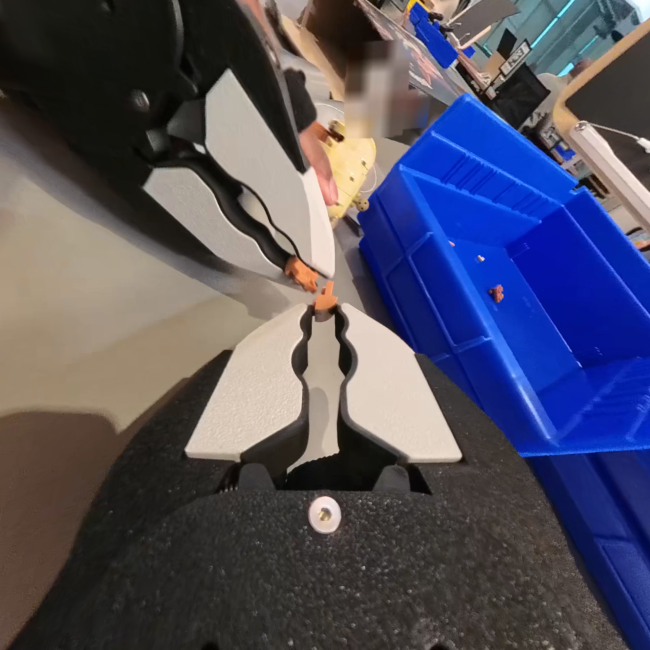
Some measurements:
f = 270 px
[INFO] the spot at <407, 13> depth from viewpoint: 168 cm
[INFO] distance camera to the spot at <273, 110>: 10 cm
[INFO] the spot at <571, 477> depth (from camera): 21 cm
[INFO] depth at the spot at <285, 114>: 10 cm
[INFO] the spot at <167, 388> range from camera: 13 cm
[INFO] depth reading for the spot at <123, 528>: 5 cm
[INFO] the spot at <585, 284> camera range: 33 cm
